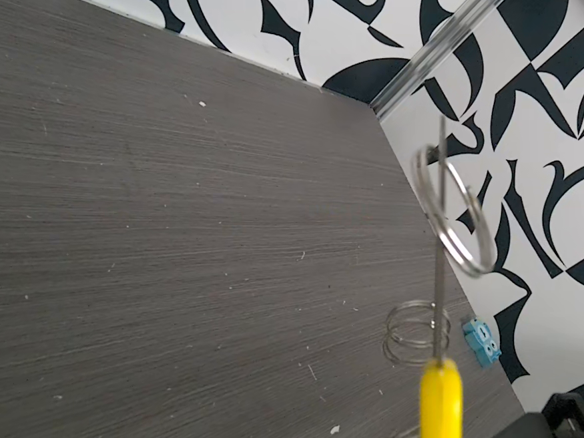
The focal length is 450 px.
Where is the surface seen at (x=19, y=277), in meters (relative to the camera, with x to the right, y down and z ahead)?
(-0.178, 0.039, 0.387)

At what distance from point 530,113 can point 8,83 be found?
68.8cm

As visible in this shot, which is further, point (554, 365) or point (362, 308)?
point (554, 365)

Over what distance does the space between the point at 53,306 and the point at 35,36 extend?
0.266 m

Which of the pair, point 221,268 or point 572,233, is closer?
point 221,268

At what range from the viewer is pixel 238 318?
461mm

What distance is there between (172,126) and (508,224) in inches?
21.65

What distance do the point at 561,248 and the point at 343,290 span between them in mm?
399

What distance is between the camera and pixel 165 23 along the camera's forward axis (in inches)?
26.48

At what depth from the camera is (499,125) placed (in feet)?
2.480

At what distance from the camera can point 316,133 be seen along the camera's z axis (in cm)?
72.3

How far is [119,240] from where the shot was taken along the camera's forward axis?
0.443 meters

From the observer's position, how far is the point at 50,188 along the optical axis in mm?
437

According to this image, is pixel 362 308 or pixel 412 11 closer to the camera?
pixel 362 308

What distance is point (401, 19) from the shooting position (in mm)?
783

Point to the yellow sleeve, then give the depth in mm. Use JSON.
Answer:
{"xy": [442, 432], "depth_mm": 67}

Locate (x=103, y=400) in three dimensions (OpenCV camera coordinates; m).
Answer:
(-0.121, 0.118, 0.365)

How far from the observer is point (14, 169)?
0.431 meters
